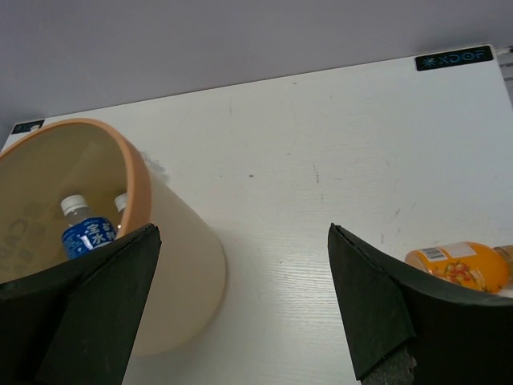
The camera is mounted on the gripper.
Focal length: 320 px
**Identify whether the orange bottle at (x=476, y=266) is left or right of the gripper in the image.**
right

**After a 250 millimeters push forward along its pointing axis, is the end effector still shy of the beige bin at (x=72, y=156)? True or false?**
false

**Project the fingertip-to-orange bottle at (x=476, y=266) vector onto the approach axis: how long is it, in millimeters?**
66

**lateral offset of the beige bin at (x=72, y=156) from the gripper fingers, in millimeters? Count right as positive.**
-215

